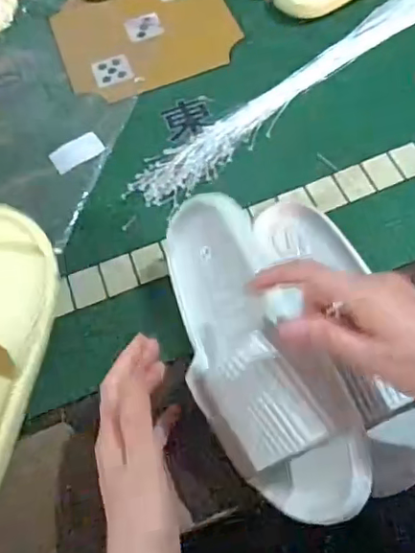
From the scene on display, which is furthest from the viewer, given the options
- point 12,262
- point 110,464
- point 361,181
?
point 361,181

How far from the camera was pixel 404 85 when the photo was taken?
23.85 inches

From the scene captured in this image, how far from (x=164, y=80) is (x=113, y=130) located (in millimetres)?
87

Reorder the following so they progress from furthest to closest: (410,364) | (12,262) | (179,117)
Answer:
(179,117)
(12,262)
(410,364)

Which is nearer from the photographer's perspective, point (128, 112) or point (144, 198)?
point (144, 198)

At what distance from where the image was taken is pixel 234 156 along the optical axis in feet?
1.975

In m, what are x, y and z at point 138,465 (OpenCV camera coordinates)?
(-0.042, 0.117, 0.365)

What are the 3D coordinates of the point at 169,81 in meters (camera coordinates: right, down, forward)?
(-0.043, -0.225, 0.663)

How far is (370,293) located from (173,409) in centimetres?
22.2

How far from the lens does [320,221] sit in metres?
0.513

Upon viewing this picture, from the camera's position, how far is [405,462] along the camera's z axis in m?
0.412

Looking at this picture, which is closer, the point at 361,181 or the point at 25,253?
the point at 25,253

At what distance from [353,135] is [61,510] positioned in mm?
446

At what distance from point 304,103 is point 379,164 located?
0.116m

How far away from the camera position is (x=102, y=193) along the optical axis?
602 mm

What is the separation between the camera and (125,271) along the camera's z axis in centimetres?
56.1

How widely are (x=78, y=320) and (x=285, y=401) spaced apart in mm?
245

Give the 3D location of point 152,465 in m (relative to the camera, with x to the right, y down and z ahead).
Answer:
(-0.033, 0.118, 0.367)

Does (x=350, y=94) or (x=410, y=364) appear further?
(x=350, y=94)

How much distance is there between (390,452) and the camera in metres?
0.415

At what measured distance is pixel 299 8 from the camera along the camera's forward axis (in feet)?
2.291

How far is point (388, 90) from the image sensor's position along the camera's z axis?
1.993ft

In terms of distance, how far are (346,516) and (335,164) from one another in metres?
0.349
